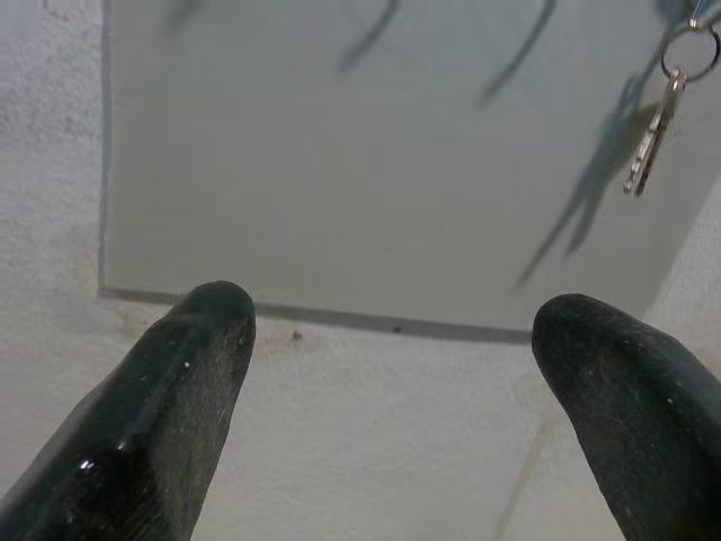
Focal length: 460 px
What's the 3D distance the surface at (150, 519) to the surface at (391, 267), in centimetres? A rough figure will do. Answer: 17 centimetres.
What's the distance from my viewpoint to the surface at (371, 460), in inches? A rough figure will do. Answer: 11 inches.
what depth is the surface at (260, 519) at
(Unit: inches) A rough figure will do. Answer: 11 inches.
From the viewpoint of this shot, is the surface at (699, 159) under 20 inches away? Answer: Yes.
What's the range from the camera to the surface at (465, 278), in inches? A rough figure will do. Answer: 9 inches.
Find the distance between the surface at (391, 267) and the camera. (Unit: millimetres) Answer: 223 millimetres.
